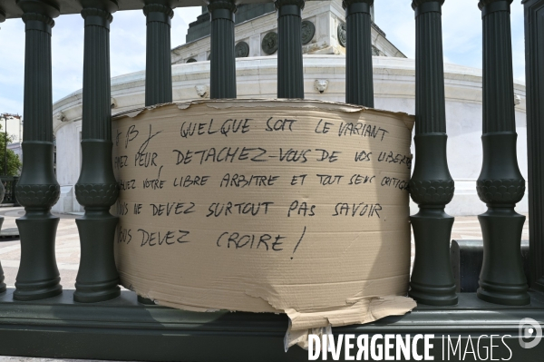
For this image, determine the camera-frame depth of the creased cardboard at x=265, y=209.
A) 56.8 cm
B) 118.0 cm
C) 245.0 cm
B
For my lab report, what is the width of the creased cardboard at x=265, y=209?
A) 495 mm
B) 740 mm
B
